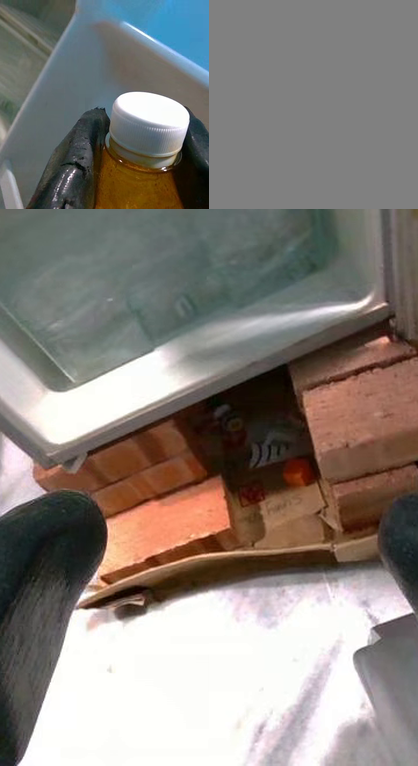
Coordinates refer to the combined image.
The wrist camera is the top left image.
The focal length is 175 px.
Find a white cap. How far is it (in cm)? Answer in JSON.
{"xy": [149, 116], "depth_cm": 6.2}
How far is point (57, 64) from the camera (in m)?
0.171
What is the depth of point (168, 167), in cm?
6.5
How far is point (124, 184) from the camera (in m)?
0.065
